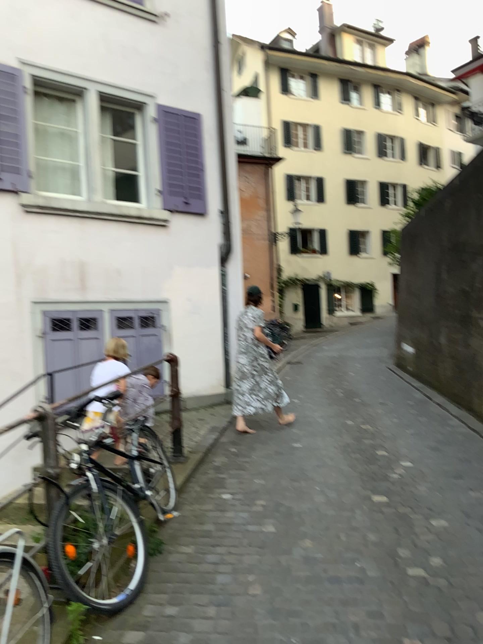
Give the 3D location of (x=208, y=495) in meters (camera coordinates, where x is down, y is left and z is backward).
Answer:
(1.31, 0.25, -3.98)

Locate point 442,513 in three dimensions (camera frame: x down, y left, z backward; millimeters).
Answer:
(1298, -1346, -3590)

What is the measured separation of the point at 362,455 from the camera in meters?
4.78

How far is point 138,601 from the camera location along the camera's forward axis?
2.67m

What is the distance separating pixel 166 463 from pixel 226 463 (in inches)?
35.8

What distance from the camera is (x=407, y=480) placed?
417 cm

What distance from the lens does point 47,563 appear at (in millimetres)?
2383

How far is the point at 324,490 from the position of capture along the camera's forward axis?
13.2ft

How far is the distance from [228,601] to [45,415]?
51.8 inches

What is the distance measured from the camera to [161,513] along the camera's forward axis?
3625 mm

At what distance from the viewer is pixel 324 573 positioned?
286cm

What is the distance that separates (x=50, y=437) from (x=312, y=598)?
154 cm

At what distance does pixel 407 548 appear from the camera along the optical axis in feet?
10.2

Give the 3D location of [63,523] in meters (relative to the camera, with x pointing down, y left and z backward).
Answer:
(1.09, 0.96, -2.86)

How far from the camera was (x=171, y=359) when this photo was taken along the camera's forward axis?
480 cm
